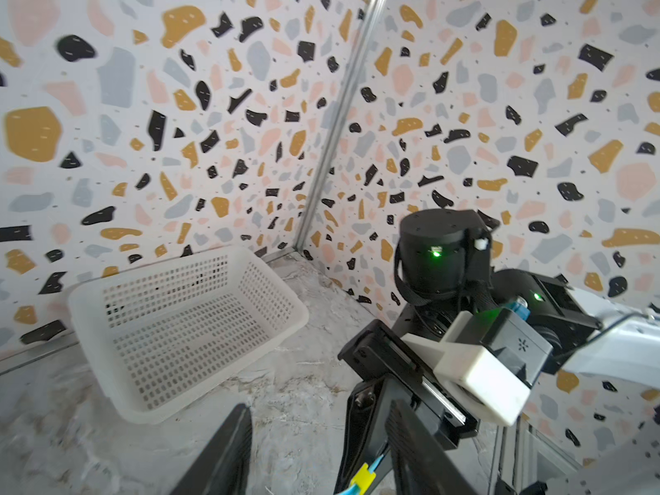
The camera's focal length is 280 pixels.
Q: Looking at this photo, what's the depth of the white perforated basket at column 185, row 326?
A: Depth: 22.3 in.
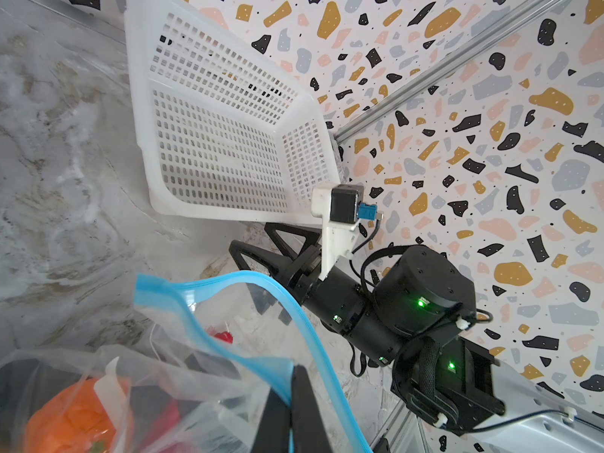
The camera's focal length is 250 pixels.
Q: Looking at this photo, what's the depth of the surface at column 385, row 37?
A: Depth: 21.8 in.
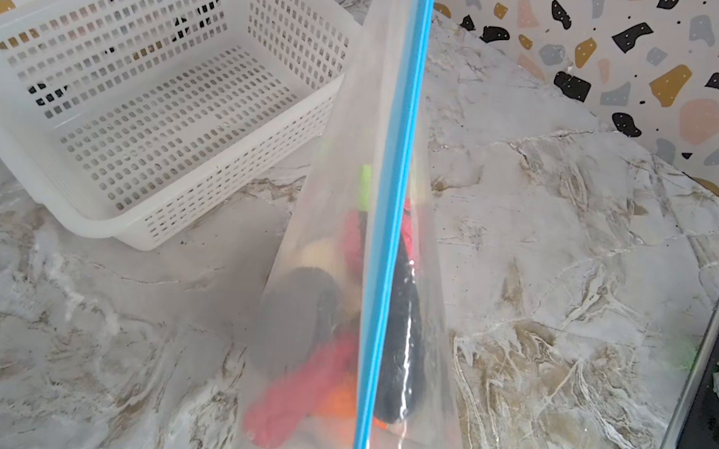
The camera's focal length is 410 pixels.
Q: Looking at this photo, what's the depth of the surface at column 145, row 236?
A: Depth: 14.8 in.
